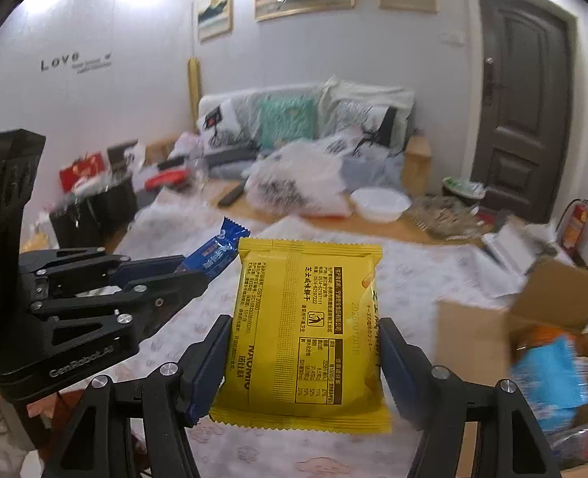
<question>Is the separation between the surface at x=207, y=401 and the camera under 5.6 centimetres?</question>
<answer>No.</answer>
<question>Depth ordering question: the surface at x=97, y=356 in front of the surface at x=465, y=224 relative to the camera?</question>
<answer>Yes.</answer>
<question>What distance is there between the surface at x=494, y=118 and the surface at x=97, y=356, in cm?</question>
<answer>219.9 centimetres.</answer>
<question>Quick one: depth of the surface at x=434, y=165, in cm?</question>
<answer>153.4 centimetres.</answer>
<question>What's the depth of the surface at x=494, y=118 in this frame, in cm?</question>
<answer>128.5 centimetres.</answer>
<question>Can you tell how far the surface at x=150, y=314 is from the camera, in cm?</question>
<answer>11.0 centimetres.</answer>
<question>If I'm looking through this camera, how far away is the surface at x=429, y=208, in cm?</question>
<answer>55.7 centimetres.</answer>
